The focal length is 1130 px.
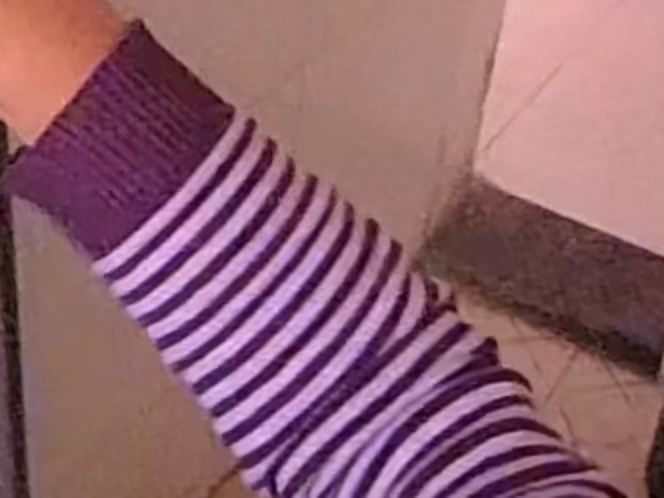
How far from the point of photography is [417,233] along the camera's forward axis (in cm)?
182.3

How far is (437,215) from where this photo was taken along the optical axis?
1.719 m

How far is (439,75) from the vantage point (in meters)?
1.722

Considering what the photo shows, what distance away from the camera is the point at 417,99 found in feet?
5.724

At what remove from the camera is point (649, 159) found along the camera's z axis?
230.5 centimetres

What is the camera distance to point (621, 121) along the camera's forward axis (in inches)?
91.55

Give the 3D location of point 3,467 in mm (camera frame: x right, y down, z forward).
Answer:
(-186, 122, 651)

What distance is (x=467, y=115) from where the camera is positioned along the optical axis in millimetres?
1698

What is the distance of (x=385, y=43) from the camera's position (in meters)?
1.779

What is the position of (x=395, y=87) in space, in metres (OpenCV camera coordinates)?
(0.100, -0.258, 1.780)

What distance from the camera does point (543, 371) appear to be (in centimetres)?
158.6

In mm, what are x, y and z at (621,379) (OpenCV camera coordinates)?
(378, 167, 1509)

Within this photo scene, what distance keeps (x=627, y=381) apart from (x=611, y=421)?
5.8cm
